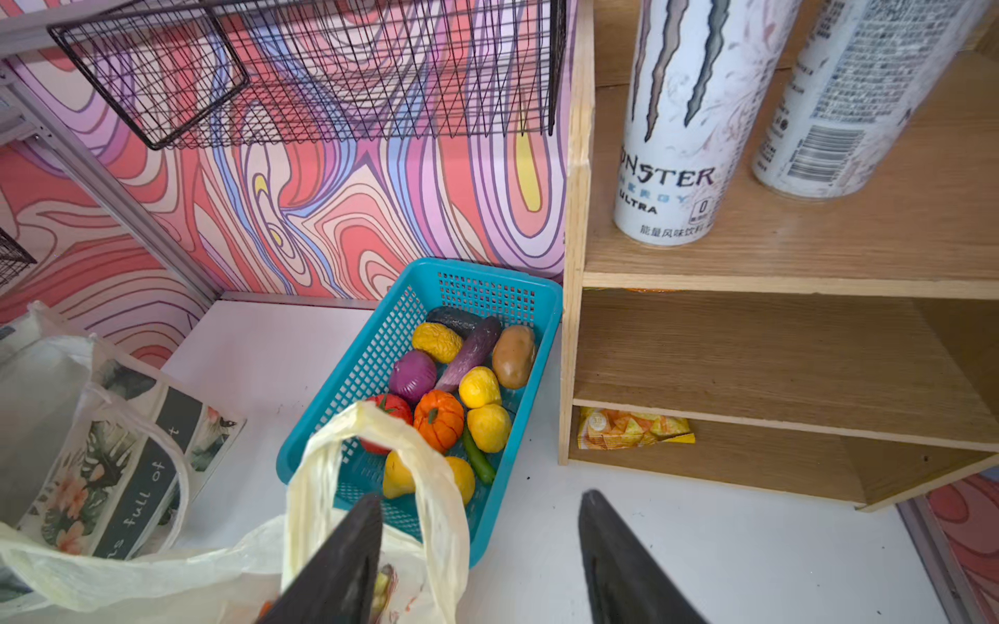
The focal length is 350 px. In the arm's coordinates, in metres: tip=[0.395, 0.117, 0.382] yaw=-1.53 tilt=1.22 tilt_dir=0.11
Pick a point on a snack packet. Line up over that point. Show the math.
Snack packet: pixel (633, 427)
Spot straight below the gripper: (534, 615)
Offset right in the picture ≈ 0.139 m
Offset up in the picture ≈ 0.160 m
Picture right, in the arm's axes = (cos(yaw), sin(yaw)) = (cos(-1.53), sin(-1.53)) = (0.041, -0.999)
Picture up, in the arm's axes = (-sin(yaw), cos(yaw)) = (0.999, 0.041)
Move = offset right · picture right + offset up · picture up = 0.139 · (0.041, -0.999) + 0.160 · (0.999, 0.041) = (0.166, -0.132) m
Target = tip + move = (0.395, 0.117) + (0.166, -0.132) = (0.561, -0.015) m
Length of the move = √(0.166² + (-0.132)²) = 0.212 m
Lined up before the move (within 0.02 m)? 0.212 ≥ 0.02, so no
